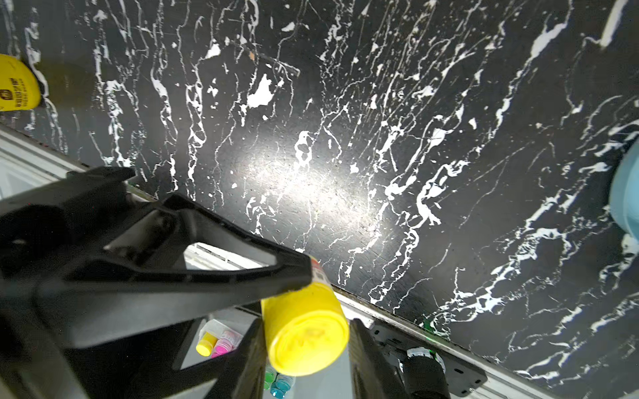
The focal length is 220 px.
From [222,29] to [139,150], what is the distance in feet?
0.737

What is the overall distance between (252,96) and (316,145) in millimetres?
100

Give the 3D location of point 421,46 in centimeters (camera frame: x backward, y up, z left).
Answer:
(-22.7, 14.8, -11.4)

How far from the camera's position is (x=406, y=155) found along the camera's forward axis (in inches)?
10.60

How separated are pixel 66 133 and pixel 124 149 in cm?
11.7

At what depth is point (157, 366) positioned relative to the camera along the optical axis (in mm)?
92

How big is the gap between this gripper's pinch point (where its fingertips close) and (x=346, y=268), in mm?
268

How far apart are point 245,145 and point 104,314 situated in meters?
0.274

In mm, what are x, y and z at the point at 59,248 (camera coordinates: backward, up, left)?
(-70, -13, 79)

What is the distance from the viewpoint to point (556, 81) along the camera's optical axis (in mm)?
215

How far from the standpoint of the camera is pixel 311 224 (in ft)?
1.106

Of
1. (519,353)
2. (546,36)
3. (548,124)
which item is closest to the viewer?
(546,36)

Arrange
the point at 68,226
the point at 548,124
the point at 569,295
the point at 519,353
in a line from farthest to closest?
1. the point at 519,353
2. the point at 569,295
3. the point at 548,124
4. the point at 68,226

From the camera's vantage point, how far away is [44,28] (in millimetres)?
314

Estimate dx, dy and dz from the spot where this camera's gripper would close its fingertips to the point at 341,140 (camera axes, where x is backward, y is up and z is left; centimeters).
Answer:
(-18.5, 12.3, -3.8)

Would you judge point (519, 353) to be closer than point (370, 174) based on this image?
No

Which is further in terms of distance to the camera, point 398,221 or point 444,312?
point 444,312

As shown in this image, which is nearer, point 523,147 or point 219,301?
point 219,301

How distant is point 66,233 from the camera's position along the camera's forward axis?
0.071 metres

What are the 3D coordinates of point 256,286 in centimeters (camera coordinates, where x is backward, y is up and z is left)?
(-8.0, -2.8, 1.9)

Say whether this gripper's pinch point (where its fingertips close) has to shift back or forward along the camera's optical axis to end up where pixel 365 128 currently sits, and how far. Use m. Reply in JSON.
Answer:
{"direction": "forward", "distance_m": 0.174}

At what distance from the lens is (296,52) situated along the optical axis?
254mm

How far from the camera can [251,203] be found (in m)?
0.347

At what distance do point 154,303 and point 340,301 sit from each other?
0.358 m

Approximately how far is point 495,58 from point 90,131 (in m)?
0.561

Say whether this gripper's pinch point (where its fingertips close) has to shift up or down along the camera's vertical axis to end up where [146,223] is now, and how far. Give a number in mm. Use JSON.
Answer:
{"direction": "up", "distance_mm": 43}

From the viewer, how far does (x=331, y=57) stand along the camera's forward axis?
24.9 centimetres
